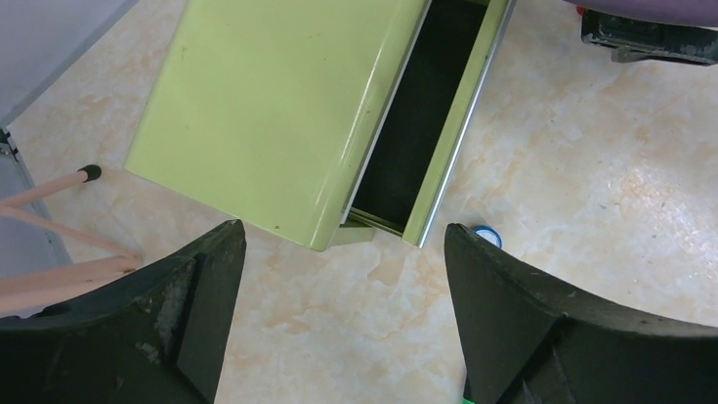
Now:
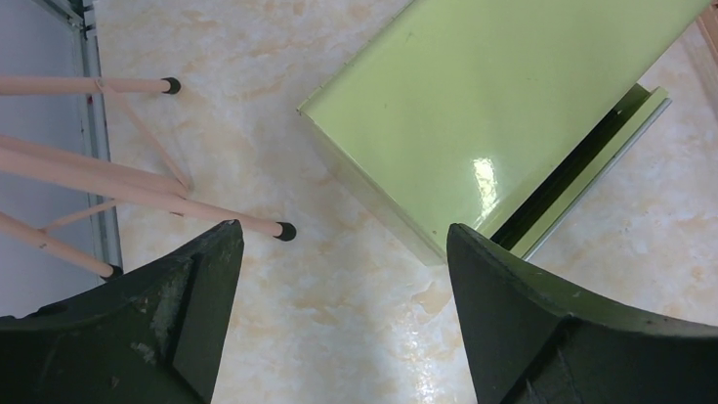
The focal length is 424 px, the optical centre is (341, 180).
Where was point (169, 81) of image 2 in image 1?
[86, 170]
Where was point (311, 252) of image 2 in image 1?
[263, 271]
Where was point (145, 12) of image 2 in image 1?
[50, 116]
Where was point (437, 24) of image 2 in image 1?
[206, 27]
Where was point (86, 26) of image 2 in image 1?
[14, 150]
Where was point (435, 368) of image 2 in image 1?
[415, 335]
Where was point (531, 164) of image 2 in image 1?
[348, 119]
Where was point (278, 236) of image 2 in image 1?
hidden
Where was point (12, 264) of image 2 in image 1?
hidden
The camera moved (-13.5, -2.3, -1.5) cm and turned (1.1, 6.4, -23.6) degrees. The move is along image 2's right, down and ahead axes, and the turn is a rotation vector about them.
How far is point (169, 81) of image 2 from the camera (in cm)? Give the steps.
Same point in image 1: (86, 170)
Lens distortion: small
Corrected for the turn = (86, 170) rotated by (-1.1, -6.4, 23.6) degrees = (45, 59)
Parallax in x = 45 - 169 = -124 px
Pixels from centre = 45 - 341 = -296 px
Depth = (focal length * move right - pixels from centre * move ahead) / parallax = (424 * (-13.5) - (-296) * (-1.5)) / (-124) = (-5724 - 444) / (-124) = -6168 / (-124) = 49.7 cm
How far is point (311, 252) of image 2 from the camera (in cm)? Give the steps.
Same point in image 1: (263, 271)
Lens distortion: small
Corrected for the turn = (263, 271) rotated by (-1.1, -6.4, 23.6) degrees = (181, 232)
Parallax in x = 181 - 311 = -130 px
Pixels from centre = 181 - 341 = -160 px
Depth = (focal length * move right - pixels from centre * move ahead) / parallax = (424 * (-13.5) - (-160) * (-1.5)) / (-130) = (-5724 - 240) / (-130) = -5964 / (-130) = 45.9 cm
